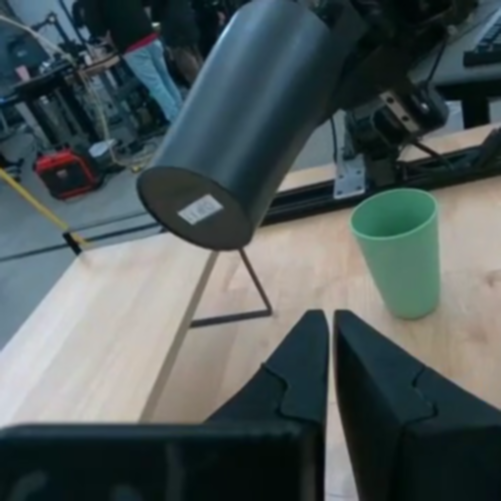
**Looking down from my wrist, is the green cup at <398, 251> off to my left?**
no

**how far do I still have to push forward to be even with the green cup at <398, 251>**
11.8 inches

